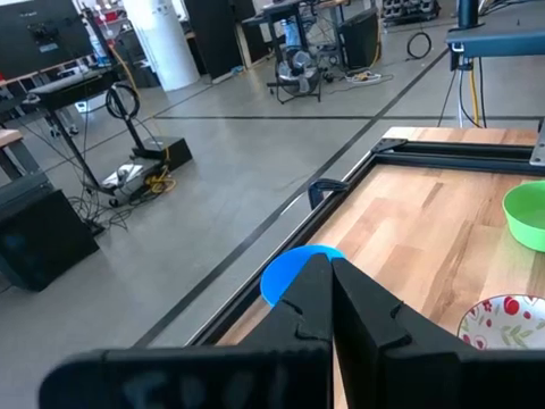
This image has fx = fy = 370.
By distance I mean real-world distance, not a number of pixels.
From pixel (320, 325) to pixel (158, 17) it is 6.48 meters.
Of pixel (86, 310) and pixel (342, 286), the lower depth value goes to pixel (342, 286).
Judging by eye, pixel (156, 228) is 2.72 meters from the camera.
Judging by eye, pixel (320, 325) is 0.06 meters from the camera.
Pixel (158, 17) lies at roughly 5.65 meters from the camera.
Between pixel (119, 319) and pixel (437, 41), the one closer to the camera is pixel (119, 319).
